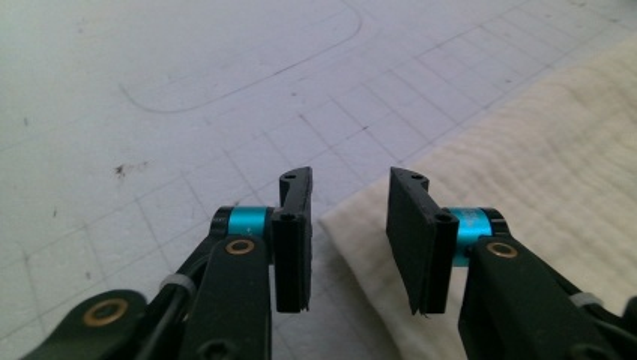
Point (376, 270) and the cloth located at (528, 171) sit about 90 millimeters from each other.
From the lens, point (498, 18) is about 209 millimeters away.
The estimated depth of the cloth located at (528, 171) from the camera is 141 millimeters.
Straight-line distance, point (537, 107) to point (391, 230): 119 millimeters.
